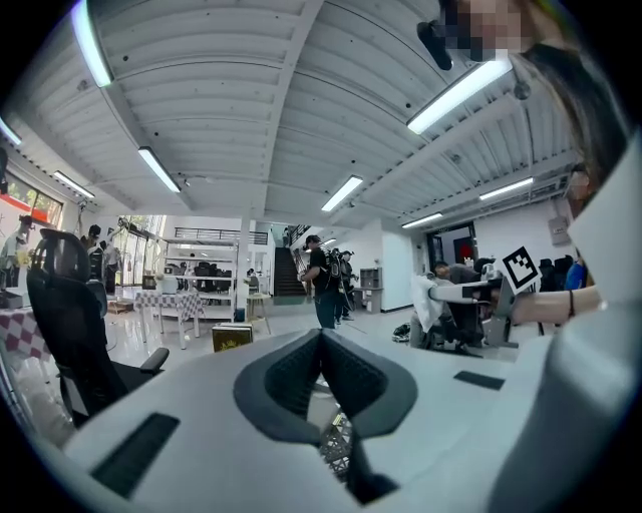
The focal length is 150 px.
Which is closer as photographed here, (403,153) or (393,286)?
(403,153)

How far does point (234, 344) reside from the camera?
0.49 m

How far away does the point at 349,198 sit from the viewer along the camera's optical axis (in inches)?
133.87

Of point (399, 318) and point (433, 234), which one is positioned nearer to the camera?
point (399, 318)

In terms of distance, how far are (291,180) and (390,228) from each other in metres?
3.25

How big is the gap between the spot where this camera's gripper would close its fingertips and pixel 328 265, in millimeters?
1854

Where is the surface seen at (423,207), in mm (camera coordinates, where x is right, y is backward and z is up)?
(2954, -3696, 1353)

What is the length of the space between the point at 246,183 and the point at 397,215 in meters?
4.11

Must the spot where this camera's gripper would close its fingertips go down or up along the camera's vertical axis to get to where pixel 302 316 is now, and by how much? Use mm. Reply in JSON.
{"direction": "down", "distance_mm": 1500}

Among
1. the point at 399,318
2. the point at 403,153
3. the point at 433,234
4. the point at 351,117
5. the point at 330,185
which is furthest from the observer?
the point at 433,234

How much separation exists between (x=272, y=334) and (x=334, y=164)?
3.17 metres

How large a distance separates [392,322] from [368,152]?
3439 mm

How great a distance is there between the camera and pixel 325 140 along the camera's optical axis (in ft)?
5.91

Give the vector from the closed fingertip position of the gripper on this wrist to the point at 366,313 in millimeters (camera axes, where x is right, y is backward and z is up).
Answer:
(1334, -3954, -1602)

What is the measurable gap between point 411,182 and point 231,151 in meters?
3.34

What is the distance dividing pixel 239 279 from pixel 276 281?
1.66 metres

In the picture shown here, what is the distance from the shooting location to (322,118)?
56.95 inches

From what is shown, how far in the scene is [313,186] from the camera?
2.92 m

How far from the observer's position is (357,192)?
124.03 inches

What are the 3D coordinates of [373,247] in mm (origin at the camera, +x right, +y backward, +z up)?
(1633, -4419, 226)

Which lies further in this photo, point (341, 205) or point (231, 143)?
point (341, 205)

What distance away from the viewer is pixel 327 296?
1.90 meters

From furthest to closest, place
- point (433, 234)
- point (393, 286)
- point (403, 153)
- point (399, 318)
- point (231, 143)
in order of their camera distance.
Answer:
1. point (433, 234)
2. point (393, 286)
3. point (399, 318)
4. point (403, 153)
5. point (231, 143)

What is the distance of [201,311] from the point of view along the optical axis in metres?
2.09

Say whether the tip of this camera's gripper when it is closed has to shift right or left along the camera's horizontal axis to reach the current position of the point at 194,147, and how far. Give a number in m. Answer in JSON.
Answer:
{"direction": "left", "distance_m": 1.848}

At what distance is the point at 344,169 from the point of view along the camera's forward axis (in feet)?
7.91

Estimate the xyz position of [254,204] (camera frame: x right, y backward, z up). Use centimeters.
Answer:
(-163.6, -351.5, 127.0)
